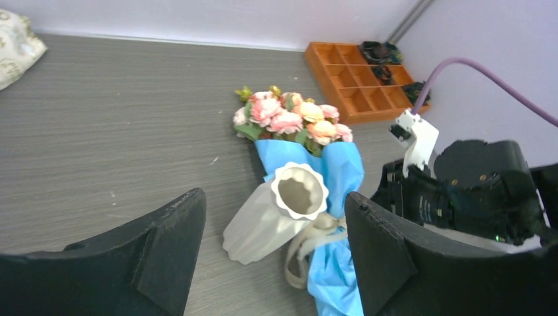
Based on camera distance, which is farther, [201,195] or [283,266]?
[283,266]

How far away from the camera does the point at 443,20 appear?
82.3cm

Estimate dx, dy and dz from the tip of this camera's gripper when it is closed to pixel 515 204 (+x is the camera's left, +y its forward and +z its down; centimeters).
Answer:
(-22.3, 11.3, 2.4)

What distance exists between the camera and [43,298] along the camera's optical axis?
0.052 metres

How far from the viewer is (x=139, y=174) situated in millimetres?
500

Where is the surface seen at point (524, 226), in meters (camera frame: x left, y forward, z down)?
(-0.236, 0.271, 0.064)

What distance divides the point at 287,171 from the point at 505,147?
0.690 feet

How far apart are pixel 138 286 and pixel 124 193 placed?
1.494 feet

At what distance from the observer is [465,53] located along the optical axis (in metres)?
0.784

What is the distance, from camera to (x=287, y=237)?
35.3 centimetres

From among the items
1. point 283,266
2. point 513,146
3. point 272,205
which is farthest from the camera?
point 283,266

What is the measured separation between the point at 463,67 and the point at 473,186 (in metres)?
0.706

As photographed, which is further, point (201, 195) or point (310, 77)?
point (310, 77)

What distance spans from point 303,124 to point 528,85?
559 mm

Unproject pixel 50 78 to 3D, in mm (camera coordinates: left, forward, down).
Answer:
(425, 524, -151)

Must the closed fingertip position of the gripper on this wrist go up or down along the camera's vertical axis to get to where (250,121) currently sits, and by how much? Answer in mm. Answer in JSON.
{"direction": "up", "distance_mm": 98}

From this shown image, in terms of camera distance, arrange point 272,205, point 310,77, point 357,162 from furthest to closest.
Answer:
1. point 310,77
2. point 357,162
3. point 272,205

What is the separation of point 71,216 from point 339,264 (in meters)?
0.433

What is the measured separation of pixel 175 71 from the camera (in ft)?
2.097

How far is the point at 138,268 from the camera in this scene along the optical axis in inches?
3.08

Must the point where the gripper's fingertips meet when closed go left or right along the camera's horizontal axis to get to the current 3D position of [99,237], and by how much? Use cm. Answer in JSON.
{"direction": "left", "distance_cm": 4.8}

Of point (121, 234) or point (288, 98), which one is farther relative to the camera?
point (288, 98)

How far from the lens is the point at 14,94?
486 mm

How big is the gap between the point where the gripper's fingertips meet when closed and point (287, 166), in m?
0.180

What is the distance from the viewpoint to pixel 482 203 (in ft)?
0.863

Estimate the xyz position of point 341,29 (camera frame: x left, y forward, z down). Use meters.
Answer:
(-0.188, 0.853, -0.394)

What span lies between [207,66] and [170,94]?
130 millimetres
